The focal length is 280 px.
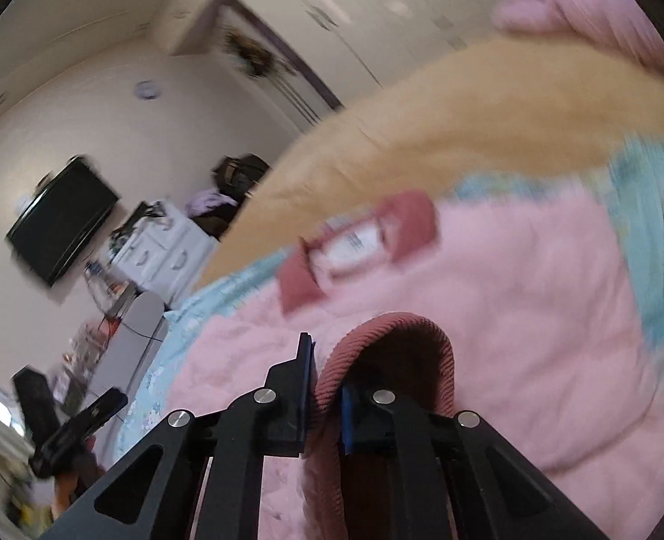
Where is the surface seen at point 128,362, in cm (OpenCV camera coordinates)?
(-103.2, 46.9, 107.4)

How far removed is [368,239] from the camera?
1.151ft

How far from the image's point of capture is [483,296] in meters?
0.20

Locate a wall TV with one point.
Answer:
[64, 221]

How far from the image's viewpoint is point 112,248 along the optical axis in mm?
1354

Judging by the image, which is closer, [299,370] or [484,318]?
[299,370]

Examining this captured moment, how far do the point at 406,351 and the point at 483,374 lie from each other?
0.321 ft

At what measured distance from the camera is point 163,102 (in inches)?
73.12

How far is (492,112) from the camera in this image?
40.3 cm

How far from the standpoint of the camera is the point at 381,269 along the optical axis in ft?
0.98

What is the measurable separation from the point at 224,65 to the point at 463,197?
3525 millimetres

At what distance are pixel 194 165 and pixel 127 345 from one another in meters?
1.61

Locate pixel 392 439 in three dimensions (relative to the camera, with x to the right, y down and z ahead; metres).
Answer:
(0.017, 0.046, 0.064)

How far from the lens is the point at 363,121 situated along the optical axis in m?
0.89

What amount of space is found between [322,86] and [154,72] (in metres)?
1.72

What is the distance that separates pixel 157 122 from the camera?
5.909 feet

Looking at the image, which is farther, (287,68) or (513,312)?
(287,68)

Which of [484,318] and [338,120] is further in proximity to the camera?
[338,120]

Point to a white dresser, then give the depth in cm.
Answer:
[163,253], 142.2 cm
